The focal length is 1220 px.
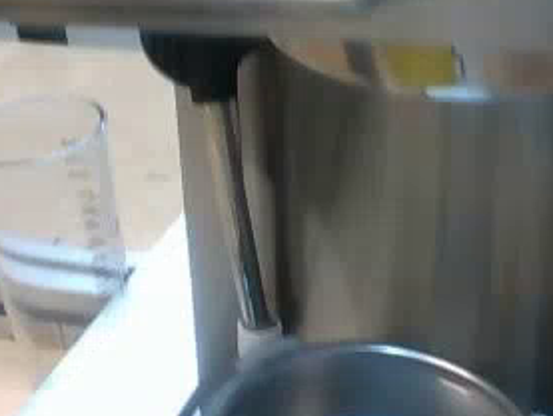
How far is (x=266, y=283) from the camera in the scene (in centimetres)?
34.4

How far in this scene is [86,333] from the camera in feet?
1.389

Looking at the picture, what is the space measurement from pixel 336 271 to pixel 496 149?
6.1 cm

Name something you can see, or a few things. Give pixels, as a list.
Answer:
- empty measuring glass [36, 217]

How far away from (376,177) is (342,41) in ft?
0.445

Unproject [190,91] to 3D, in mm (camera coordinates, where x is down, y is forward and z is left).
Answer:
(-30, 314, 22)

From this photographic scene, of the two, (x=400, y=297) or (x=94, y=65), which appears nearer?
(x=400, y=297)

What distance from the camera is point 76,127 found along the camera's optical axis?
447 millimetres

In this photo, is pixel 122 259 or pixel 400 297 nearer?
pixel 400 297

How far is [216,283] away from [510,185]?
0.323 feet

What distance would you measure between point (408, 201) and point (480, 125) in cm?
3.1

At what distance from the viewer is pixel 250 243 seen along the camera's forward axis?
336mm

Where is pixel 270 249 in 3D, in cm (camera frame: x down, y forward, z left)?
(1.1, 33.8, 0.2)

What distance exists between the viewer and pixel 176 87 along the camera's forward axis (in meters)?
0.334

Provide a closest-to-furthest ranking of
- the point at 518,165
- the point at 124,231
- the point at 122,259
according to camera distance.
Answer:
the point at 518,165 < the point at 122,259 < the point at 124,231

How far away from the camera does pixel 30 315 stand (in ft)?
1.455

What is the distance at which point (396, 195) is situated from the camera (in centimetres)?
31.6

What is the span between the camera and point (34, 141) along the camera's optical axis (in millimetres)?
451
